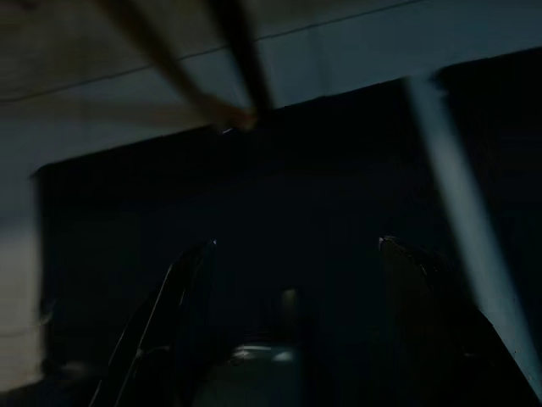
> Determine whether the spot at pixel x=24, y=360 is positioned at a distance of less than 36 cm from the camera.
no
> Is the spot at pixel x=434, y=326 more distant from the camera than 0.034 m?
yes
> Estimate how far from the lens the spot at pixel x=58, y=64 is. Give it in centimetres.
Depth: 90.5 cm.
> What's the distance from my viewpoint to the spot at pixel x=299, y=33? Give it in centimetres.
Close to 81.9 cm.
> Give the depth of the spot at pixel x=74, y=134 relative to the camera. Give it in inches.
33.5 in.
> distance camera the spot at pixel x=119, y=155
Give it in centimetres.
82.3 cm.
